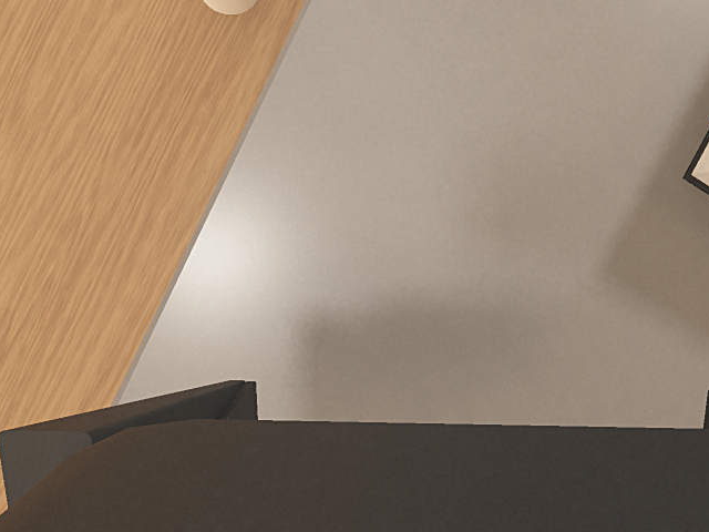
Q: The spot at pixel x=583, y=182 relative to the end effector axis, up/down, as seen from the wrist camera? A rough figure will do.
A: Jog 0.04 m up.
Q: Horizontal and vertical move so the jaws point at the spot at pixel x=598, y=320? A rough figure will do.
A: 0.04 m right and 0.00 m up, then it's aligned.
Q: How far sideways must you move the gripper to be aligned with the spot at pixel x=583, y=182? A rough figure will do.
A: 0.03 m right, approximately.
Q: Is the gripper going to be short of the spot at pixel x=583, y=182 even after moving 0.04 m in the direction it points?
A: yes
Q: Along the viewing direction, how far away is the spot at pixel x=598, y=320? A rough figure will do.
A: Maybe 0.17 m.
